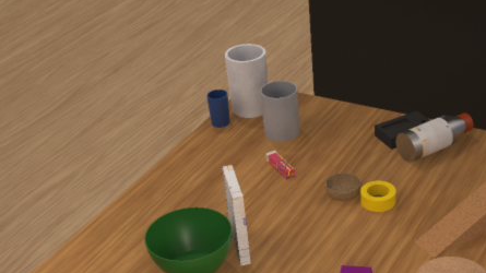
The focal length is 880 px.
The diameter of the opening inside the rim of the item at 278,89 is 6 cm.
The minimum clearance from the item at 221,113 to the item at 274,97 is 7 cm.
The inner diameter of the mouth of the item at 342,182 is 5 cm.
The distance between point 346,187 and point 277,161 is 12 cm.
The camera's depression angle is 31°.
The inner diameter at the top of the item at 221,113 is 3 cm.
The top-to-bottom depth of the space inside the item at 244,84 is 10 cm.
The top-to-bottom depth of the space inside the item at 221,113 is 5 cm.
